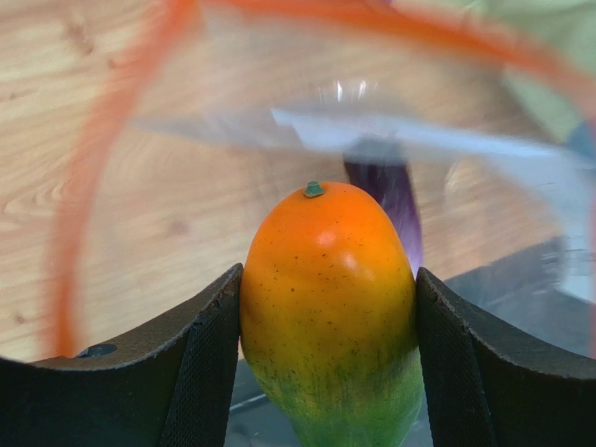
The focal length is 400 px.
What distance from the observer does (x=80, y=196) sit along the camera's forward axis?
1.066ft

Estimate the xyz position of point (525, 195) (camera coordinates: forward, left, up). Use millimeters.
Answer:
(349, -208, 26)

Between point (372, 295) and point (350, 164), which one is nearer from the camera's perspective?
point (372, 295)

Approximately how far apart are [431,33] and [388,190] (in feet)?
0.468

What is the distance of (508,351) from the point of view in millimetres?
74

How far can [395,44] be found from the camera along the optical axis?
35.1 centimetres

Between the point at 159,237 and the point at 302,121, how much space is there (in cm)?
14.8

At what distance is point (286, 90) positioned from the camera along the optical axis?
34.2cm

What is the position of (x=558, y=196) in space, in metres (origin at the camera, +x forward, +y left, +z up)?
(0.352, -0.242, 0.025)

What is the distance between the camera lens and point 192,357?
0.303ft

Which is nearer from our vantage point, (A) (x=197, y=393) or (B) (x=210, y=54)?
(A) (x=197, y=393)

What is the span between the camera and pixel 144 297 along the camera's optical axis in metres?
0.323

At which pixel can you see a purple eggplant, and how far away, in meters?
(395, 200), 0.341 meters

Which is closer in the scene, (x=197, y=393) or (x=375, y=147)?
(x=197, y=393)

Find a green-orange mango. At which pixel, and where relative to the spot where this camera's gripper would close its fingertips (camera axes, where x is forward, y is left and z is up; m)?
(333, 298), offset (-0.027, 0.002, -0.002)

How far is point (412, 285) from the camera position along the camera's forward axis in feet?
0.452

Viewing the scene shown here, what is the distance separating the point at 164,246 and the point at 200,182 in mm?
58

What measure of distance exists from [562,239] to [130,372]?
392mm

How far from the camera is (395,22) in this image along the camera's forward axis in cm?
34.5
